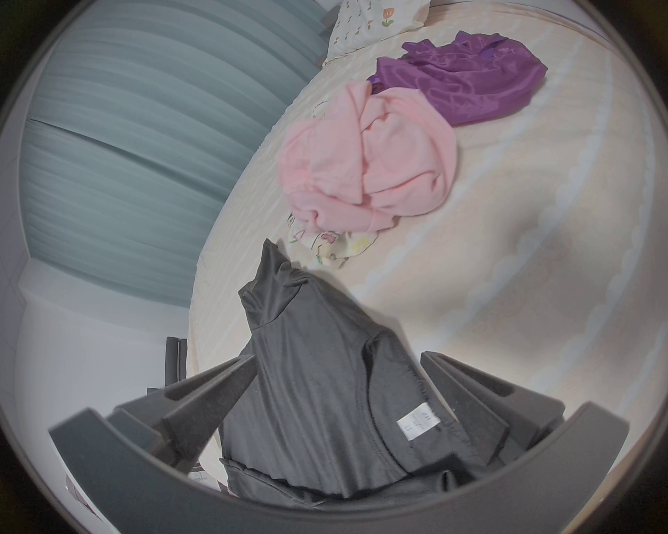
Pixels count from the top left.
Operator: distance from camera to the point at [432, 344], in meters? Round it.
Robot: 0.12 meters
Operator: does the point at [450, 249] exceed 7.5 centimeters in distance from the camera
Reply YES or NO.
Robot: YES
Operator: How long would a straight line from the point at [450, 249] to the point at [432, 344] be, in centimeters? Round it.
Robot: 8 centimeters
